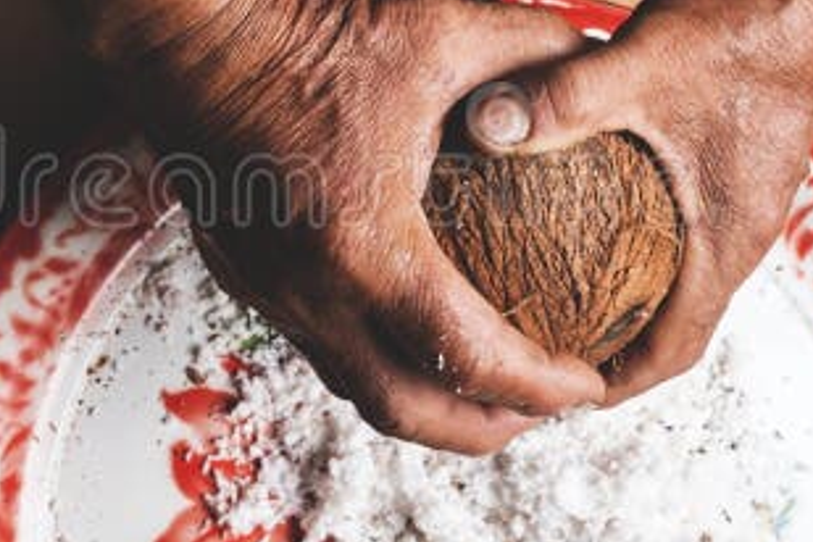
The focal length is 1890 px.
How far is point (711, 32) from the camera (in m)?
0.677
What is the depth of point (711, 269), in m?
0.677
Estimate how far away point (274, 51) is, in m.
0.656
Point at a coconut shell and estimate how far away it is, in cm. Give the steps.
Pixel: (564, 238)
Edge pixels: (430, 188), (674, 280)
Apparent size = √((674 - 430)² + (280 - 188)²) = 261 px
Physical size ≈ 9.0 cm
Distance from the camera = focal length · physical size / apparent size = 1890 · 9.0 / 261 = 65.2 cm
